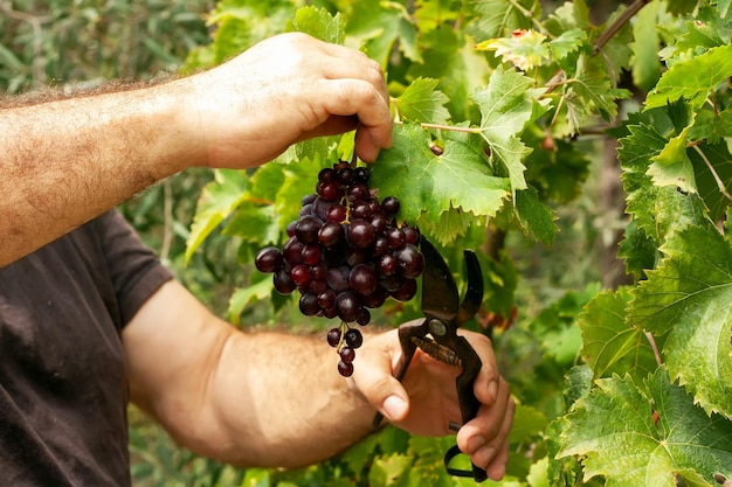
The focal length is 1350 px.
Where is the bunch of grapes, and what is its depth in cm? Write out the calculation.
Position in the image: (346, 255)
Edge pixels: (342, 374), (349, 164)
Size in pixels = sqrt((349 - 342)^2 + (374 - 164)^2) = 210 px
Physical size: about 15.8 cm
Distance = focal length * physical size / size in pixels = 1350 * 15.8 / 210 = 101.6 cm
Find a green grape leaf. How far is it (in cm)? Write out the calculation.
Position in the image: (437, 175)
Edge pixels: (374, 164), (509, 190)
Size in pixels = sqrt((509 - 374)^2 + (190 - 164)^2) = 137 px
Physical size: about 10.7 cm
Distance = focal length * physical size / size in pixels = 1350 * 10.7 / 137 = 105.4 cm
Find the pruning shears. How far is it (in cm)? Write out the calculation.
Position in the image: (446, 334)
Edge pixels: (422, 236), (457, 474)
Size in pixels = sqrt((457 - 422)^2 + (474 - 236)^2) = 241 px
Physical size: about 20.2 cm
Distance = focal length * physical size / size in pixels = 1350 * 20.2 / 241 = 113.2 cm
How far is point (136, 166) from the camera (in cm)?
107.2
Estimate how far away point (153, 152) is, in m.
1.067
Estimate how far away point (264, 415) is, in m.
1.575
